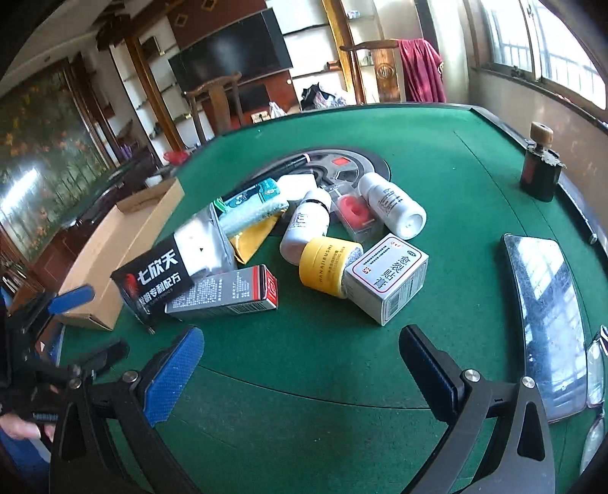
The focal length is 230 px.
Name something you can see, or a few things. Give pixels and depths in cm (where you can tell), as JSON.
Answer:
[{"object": "wooden stopper", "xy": [541, 133]}, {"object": "phone", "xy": [547, 315]}, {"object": "open cardboard box", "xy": [114, 243], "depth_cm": 35.2}, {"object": "green worktop", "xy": [437, 182], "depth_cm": 23.7}, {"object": "white medicine box", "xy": [391, 281], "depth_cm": 12.9}, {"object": "yellow-lidded jar", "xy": [323, 270], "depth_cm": 15.3}]

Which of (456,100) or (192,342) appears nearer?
(192,342)

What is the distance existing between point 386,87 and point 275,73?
1355 millimetres

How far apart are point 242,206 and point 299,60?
2.250 meters

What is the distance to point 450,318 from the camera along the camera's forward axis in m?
0.135

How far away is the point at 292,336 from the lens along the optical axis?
0.527ft

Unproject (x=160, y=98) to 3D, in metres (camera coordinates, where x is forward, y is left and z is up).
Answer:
(1.964, 1.704, 1.926)

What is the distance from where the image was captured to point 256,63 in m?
1.571

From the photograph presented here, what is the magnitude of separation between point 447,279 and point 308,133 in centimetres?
42.7

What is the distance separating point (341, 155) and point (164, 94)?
9.710ft

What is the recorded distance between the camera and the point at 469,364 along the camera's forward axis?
0.358 ft

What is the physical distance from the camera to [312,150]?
0.384 m

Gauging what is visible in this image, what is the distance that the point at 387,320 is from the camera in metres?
0.146

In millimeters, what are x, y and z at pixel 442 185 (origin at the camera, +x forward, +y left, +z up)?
(232, -167, 85)

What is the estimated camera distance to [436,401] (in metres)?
0.066

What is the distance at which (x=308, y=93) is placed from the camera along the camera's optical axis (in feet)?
5.203

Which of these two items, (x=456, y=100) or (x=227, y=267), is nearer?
(x=227, y=267)

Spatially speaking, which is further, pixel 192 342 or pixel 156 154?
pixel 156 154
